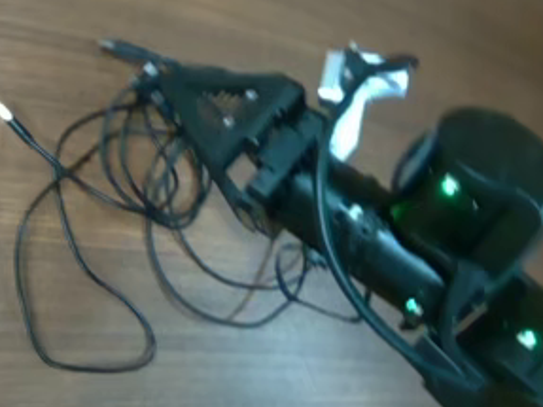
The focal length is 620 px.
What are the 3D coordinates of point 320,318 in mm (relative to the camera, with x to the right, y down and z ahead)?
(43, 105, 577)

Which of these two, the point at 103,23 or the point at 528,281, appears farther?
the point at 103,23

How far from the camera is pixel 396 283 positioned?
0.354 m

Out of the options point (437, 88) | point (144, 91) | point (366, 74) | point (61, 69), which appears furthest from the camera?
point (437, 88)

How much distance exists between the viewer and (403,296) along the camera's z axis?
0.356m

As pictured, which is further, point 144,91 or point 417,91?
point 417,91

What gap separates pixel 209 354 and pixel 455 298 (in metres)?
0.242

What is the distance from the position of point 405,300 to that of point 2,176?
0.286 metres

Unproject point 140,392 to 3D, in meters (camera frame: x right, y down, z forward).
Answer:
(-0.102, 0.147, 0.469)

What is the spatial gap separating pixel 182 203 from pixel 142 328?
4.19 inches

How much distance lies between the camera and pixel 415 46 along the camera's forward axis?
69.2cm

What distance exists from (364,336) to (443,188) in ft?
1.069

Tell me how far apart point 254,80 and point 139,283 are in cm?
20.1

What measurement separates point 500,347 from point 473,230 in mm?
64

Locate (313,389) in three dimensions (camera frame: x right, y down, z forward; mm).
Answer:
(35, 166, 565)

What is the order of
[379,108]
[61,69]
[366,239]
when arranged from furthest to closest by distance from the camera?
1. [379,108]
2. [61,69]
3. [366,239]

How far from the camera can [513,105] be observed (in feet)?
2.562

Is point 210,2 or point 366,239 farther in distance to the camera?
point 210,2

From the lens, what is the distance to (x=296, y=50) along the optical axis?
0.595m

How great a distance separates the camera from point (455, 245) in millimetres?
323

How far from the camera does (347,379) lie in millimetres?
589

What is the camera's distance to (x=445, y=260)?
0.331 metres

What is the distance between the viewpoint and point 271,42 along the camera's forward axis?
579mm
